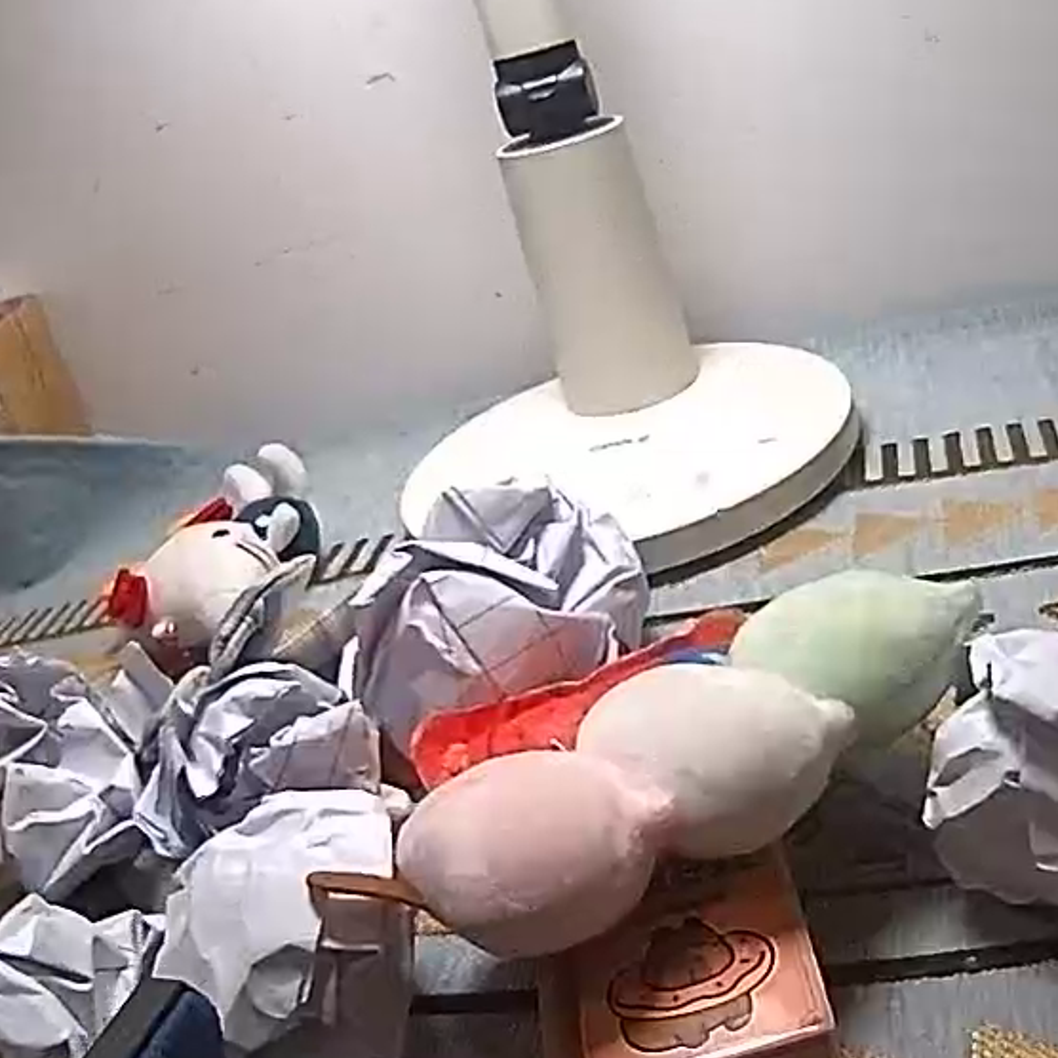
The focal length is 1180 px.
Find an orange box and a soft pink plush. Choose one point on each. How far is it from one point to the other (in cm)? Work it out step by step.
Orange box: at (684, 1026), depth: about 18.0 cm
Soft pink plush: at (524, 853), depth: about 18.0 cm
Offset in the image plane: about 3.7 cm
Depth offset = 18.0 - 18.0 = 0.0 cm
Total distance = sqrt(offset in the image plane^2 + depth offset^2) = sqrt(3.7^2 + 0.0^2) = 3.7 cm
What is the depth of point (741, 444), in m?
0.363
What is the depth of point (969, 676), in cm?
20.6
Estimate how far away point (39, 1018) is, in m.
0.198
